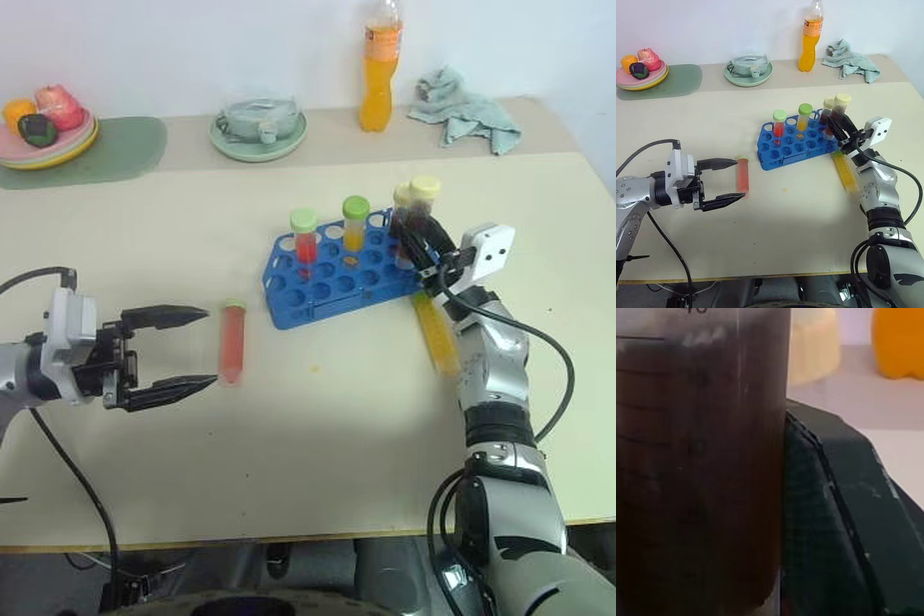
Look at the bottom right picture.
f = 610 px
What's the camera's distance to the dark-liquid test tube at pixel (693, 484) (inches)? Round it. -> Roughly 3 inches from the viewpoint.
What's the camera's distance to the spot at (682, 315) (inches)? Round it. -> Roughly 3 inches from the viewpoint.
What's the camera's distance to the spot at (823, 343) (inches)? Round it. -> Roughly 5 inches from the viewpoint.
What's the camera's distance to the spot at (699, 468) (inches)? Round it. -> Roughly 3 inches from the viewpoint.
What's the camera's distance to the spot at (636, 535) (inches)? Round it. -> Roughly 3 inches from the viewpoint.
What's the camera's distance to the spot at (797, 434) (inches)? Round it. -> Roughly 3 inches from the viewpoint.
